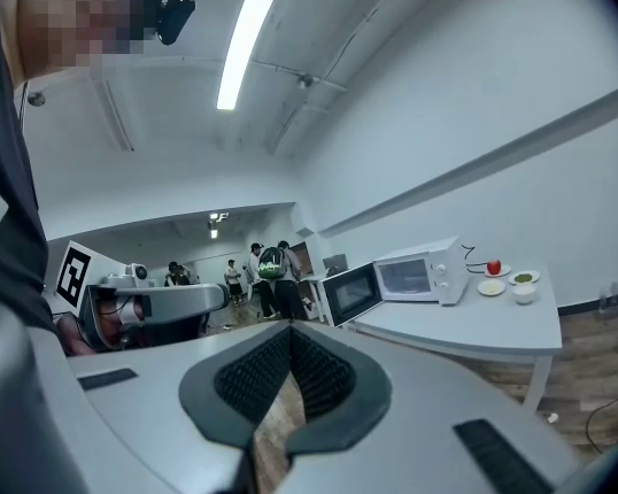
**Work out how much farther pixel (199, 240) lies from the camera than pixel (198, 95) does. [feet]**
11.0 feet

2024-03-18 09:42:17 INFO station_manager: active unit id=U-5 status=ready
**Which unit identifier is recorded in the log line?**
The log line records the unit identifier U-5.

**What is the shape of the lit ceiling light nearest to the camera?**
Long and narrow, like a strip

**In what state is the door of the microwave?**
The door of the microwave is open.

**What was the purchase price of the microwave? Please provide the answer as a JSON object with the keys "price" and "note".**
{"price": null, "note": "The purchase price cannot be determined from the photo."}

